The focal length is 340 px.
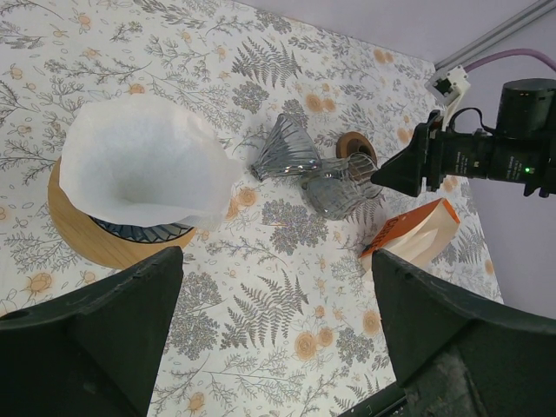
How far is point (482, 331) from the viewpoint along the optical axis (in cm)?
6.8

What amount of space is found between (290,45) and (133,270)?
63.1cm

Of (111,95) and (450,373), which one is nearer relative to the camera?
(450,373)

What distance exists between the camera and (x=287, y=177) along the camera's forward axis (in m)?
0.560

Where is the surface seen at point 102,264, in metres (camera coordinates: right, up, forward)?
(-0.134, -0.040, 0.255)

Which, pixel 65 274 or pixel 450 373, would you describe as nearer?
pixel 450 373

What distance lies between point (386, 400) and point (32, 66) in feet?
2.303

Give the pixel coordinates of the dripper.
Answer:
(288, 149)

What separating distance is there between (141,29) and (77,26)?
0.266 feet

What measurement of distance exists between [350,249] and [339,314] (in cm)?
11.6

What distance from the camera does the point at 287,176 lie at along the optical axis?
56.1 cm

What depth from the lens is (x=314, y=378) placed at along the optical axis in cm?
49.9

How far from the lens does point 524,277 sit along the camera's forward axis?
33.16 inches

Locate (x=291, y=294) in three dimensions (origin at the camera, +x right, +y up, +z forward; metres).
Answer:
(0.018, -0.124, 0.512)

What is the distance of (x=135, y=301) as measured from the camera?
3.99 inches

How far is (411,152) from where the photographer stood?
1.495ft

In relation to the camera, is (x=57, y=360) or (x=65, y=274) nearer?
(x=57, y=360)

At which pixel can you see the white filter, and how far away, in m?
(143, 161), 0.258 m

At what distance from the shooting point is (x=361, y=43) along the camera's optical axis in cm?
77.7
